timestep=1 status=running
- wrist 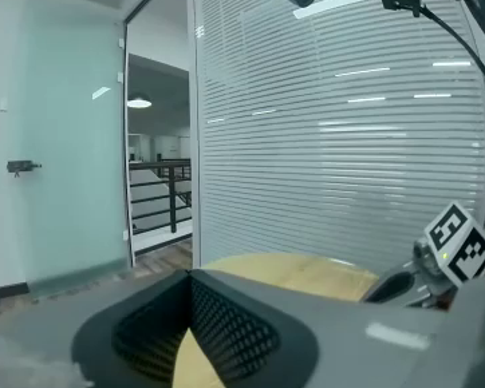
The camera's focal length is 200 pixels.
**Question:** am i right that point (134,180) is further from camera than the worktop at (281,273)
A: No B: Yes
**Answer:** B

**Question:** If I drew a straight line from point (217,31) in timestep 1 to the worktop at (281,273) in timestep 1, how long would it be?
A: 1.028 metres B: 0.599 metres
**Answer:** A

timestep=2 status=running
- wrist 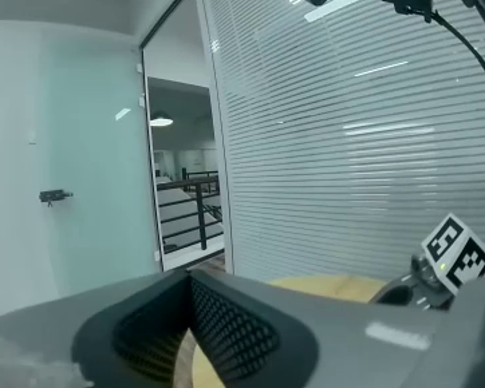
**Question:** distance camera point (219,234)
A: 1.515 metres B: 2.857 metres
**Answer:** B

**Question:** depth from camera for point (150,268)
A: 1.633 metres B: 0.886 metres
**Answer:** A

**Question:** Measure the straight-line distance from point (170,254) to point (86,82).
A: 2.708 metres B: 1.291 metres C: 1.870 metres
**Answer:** C

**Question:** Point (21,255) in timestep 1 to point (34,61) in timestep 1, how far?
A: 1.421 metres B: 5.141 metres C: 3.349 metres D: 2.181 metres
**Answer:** A

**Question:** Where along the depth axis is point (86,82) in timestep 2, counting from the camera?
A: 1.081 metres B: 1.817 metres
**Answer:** A

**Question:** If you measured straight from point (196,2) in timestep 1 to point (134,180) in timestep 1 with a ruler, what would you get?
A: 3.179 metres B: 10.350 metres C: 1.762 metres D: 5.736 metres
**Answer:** C

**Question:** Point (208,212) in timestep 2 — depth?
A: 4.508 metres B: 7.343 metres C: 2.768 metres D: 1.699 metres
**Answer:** C

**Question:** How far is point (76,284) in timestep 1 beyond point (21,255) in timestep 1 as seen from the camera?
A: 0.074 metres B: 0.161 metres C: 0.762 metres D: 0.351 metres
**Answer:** D

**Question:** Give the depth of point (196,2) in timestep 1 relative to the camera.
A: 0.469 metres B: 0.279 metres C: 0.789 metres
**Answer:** C

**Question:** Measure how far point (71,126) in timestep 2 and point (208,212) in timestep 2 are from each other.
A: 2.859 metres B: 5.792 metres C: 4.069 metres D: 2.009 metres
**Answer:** D

